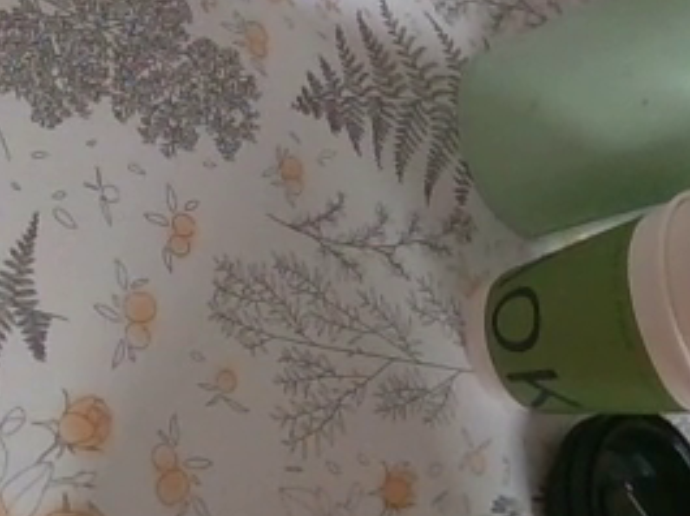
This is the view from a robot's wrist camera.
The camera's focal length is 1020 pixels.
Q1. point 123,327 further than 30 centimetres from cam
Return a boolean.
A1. true

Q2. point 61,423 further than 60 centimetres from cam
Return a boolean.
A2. false

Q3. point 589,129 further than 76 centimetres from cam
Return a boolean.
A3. false

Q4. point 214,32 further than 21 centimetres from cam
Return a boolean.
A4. true

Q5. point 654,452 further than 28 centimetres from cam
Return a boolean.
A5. true

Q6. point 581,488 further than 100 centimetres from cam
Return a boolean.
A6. false

